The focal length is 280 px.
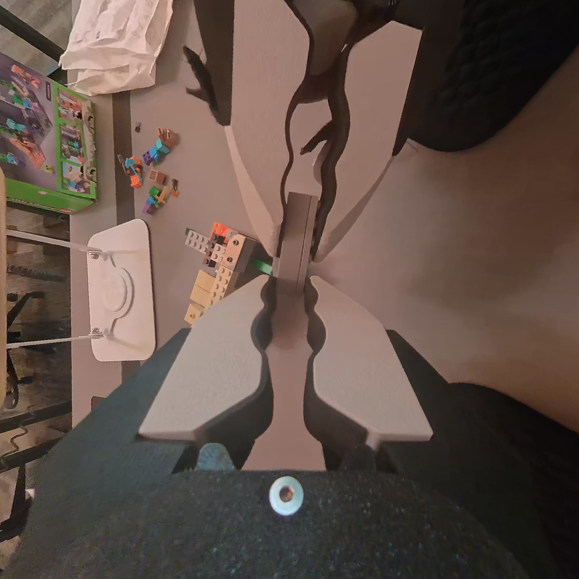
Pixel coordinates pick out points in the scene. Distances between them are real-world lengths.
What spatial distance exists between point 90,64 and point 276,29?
59.0 cm

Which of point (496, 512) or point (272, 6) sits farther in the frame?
point (272, 6)

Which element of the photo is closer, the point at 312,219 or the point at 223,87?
the point at 223,87

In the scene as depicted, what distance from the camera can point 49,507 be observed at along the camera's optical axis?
0.049 metres

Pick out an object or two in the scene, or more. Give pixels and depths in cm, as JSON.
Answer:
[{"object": "flat grey brick plate", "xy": [295, 242], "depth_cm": 12.9}, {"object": "multicoloured brick build", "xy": [215, 256], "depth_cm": 26.6}]

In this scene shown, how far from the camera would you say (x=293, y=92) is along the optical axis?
107 mm

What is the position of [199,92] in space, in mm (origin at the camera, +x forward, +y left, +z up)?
(411, 126, 275)

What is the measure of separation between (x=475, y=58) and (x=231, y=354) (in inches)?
12.60

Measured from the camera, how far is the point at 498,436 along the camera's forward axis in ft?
0.725

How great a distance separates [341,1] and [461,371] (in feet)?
0.884

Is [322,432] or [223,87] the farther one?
[223,87]

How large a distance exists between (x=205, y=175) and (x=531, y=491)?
0.481 meters

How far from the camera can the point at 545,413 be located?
0.224m

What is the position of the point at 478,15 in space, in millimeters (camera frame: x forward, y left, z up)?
(246, -159, 229)

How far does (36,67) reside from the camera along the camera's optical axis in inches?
86.42

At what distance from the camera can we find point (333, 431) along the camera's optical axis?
6.8cm

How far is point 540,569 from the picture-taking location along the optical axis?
42 millimetres

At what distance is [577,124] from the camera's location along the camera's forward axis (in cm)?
22.8
